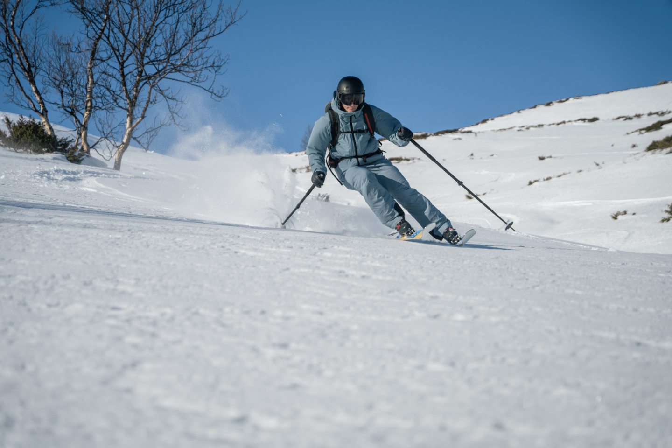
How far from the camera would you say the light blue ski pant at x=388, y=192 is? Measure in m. Looks like 4.922 m.
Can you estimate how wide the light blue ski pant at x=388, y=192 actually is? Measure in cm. Close to 47.8 cm.
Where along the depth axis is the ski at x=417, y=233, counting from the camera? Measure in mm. I'd estimate 4808 mm.
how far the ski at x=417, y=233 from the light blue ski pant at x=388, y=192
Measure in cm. 48.5 cm or so.
